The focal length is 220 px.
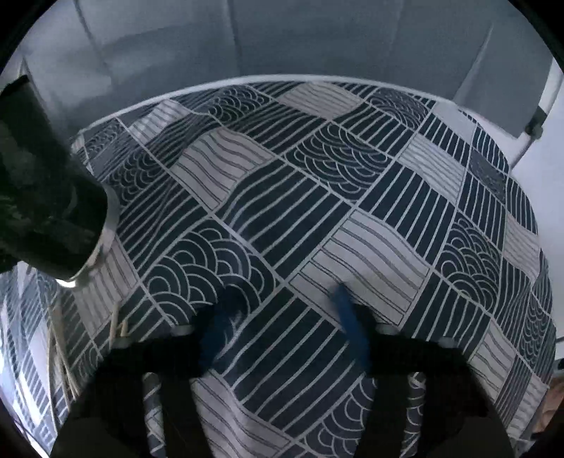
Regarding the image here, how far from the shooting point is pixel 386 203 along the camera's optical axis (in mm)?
153

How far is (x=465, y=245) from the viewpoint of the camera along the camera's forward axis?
0.135 m

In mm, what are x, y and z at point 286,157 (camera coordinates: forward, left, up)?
(175, -4, 65)

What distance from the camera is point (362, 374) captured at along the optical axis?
0.336ft

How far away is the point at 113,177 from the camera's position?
7.12 inches

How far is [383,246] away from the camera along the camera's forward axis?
13.8cm

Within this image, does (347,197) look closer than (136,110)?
Yes

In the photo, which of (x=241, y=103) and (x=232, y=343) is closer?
(x=232, y=343)

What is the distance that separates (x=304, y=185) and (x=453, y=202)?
0.469 feet

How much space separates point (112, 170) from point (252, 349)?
0.241m

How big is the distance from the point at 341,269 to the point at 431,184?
0.126 meters

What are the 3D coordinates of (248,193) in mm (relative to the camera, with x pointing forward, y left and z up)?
(160, 25, 31)

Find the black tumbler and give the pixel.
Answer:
(46, 197)

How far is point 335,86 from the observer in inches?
8.97

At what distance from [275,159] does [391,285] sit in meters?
0.132

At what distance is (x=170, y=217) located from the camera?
6.03 inches

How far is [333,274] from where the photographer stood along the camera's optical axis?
0.131m

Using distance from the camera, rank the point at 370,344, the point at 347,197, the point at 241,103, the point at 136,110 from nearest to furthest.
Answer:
the point at 370,344, the point at 347,197, the point at 241,103, the point at 136,110
